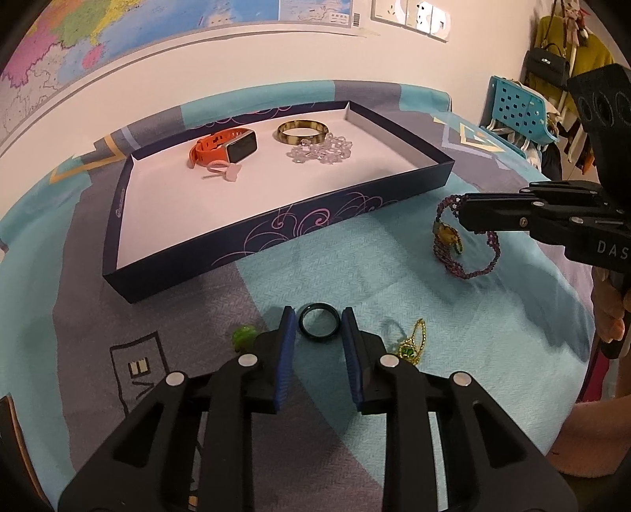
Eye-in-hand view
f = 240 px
the spot at (239,341) distance from viewpoint ... 11 cm
front-most of the spot at (354,299), the spot at (488,175) ... the spot at (354,299)
the spot at (476,259) depth value ... 16 cm
the spot at (182,96) depth estimate ... 25 cm
depth to the spot at (244,365) ... 7 cm
